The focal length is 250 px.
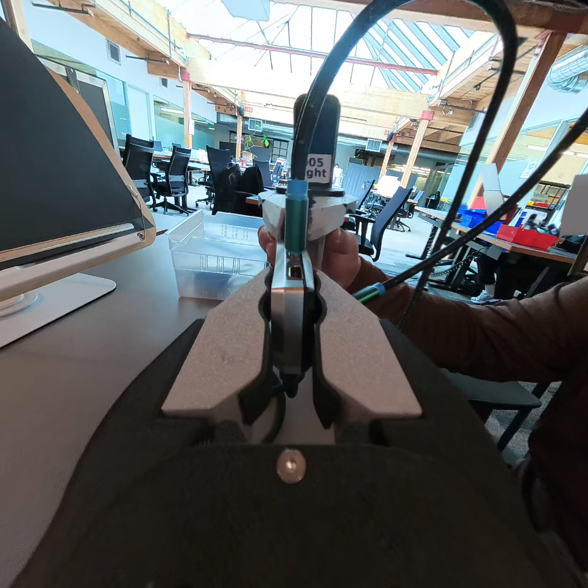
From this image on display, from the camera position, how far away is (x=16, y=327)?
0.27m

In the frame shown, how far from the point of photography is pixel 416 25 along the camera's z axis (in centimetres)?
452.5

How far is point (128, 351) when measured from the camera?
0.27m

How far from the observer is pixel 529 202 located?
4570 millimetres

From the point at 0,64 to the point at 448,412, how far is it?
0.47m

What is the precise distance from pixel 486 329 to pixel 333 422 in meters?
0.37

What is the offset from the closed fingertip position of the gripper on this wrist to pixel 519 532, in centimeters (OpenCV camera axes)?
(4.1, 5.8, -10.8)

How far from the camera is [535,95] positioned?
3.16 meters

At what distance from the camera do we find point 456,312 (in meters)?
0.34

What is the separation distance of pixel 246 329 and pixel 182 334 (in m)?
0.02

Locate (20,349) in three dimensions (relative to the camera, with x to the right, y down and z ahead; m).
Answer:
(-0.278, 0.056, 0.251)

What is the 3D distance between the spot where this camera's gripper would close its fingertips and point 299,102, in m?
0.18

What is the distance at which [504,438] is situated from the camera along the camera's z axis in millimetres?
1011

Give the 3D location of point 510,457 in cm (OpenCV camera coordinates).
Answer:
(93.2, 70.5, 106.0)

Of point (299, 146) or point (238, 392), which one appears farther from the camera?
point (299, 146)

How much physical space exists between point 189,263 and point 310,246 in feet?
0.76

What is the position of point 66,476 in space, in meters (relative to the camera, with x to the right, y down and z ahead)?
(-0.152, 0.122, 0.165)

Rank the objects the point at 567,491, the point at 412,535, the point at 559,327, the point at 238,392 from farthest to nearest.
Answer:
1. the point at 559,327
2. the point at 567,491
3. the point at 238,392
4. the point at 412,535

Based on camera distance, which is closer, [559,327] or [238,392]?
[238,392]

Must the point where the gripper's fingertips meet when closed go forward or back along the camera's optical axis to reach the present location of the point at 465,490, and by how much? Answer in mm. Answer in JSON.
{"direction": "back", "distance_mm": 104}

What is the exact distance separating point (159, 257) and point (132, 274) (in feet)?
0.31

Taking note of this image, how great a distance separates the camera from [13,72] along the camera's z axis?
0.26 meters

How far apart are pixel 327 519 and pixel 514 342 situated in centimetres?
40.9

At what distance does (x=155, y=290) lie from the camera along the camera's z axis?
1.296 ft

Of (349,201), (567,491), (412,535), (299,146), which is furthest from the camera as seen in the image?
(567,491)

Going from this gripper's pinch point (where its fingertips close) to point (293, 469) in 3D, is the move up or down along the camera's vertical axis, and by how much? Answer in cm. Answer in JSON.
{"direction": "down", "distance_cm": 5.2}

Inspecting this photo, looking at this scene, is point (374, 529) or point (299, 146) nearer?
point (374, 529)
